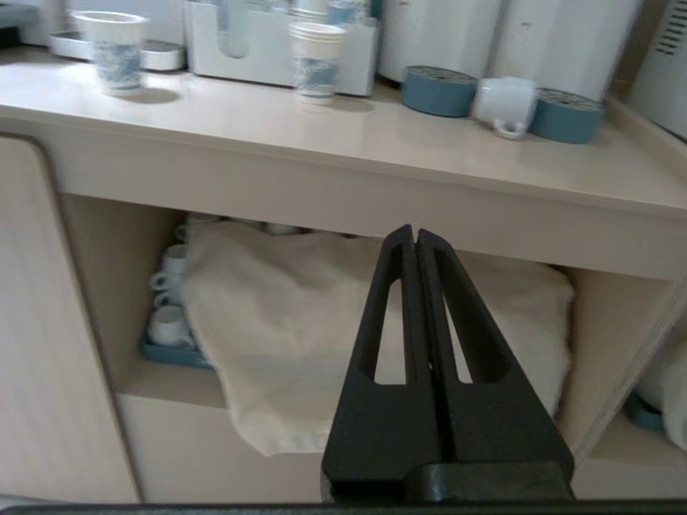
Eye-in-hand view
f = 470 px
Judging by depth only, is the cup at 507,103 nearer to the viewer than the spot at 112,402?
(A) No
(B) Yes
B
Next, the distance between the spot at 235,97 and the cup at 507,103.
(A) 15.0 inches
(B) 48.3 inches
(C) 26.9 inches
A
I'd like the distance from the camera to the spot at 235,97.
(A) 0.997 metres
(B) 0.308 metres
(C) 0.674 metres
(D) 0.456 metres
C
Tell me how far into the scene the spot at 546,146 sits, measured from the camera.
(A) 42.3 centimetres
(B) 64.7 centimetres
B
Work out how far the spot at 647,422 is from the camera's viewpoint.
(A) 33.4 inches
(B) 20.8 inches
A
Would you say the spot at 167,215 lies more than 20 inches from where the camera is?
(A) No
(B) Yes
B
